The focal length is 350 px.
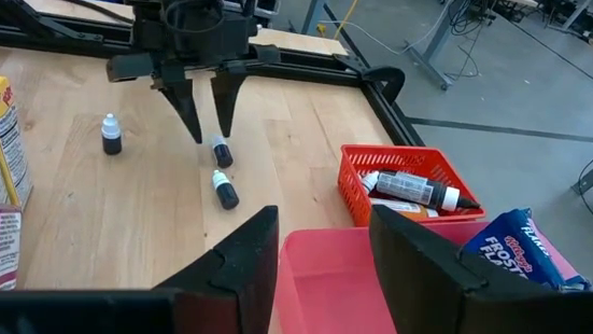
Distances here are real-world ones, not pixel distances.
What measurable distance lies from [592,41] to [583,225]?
15.795 feet

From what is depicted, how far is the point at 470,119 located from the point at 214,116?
2526 millimetres

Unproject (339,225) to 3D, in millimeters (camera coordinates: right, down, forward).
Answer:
(49, 67, 403)

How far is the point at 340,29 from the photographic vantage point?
302.2cm

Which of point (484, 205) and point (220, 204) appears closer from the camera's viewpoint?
point (220, 204)

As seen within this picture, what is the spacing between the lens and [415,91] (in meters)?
2.627

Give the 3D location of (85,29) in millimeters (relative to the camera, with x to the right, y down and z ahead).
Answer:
(-313, -204, 501)

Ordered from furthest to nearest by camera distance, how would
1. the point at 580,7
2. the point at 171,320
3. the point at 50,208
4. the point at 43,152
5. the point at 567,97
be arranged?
the point at 580,7 > the point at 567,97 > the point at 43,152 > the point at 50,208 > the point at 171,320

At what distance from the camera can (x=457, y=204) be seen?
40.5 cm

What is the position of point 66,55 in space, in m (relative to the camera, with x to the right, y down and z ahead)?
(-0.322, -0.156, 0.473)

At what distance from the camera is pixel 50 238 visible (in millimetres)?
297

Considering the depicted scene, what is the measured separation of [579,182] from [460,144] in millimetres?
800

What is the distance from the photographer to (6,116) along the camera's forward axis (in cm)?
25.1

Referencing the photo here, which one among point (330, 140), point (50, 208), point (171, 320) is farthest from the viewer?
point (330, 140)

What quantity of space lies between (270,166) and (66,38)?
334 mm

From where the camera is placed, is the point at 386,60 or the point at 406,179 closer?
the point at 406,179

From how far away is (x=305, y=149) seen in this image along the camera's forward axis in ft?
1.573

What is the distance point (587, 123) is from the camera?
3132 millimetres

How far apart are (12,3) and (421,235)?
554 millimetres

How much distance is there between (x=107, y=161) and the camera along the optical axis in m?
0.370

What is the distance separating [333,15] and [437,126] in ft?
5.167

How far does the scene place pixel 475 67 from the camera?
11.004 ft

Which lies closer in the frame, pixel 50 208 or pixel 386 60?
pixel 50 208
